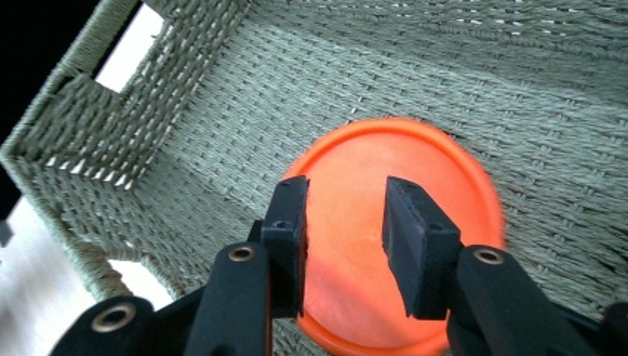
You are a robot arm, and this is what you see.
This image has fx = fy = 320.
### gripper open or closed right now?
open

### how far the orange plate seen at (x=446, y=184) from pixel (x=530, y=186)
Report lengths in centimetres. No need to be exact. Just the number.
5

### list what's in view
A round orange plate-like disc, a woven grey-green basket and two black gripper fingers.

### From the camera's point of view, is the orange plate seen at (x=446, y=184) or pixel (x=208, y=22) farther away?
pixel (x=208, y=22)

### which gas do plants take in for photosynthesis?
carbon dioxide

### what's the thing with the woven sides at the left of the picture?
a grey-green woven basket

